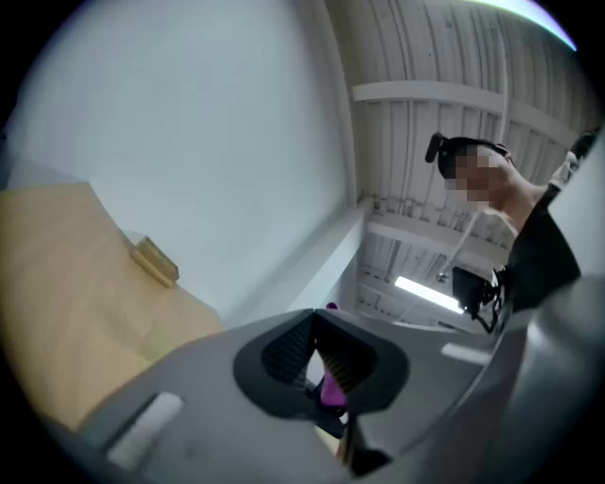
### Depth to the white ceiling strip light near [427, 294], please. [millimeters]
Its depth is about 1426 millimeters.

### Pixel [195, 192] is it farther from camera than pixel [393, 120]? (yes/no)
no

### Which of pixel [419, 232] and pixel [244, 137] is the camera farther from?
Pixel [419, 232] is farther.

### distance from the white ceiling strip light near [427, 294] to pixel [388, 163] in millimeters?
Somewhere around 1656 millimeters.

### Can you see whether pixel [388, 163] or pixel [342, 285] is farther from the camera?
Pixel [342, 285] lies farther out.

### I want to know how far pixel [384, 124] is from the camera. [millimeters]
It's roughly 1037 millimeters from the lens.

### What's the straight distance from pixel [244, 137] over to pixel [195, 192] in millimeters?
Around 353 millimeters.

